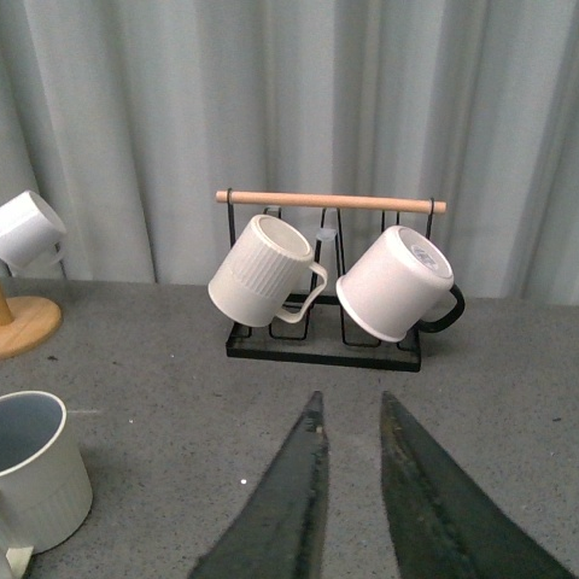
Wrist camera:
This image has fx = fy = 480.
[INFO] range to the cup near (9,457): 14.6 inches
[INFO] sideways offset of the cup near (9,457) from fingertips: Left: 9.3 inches
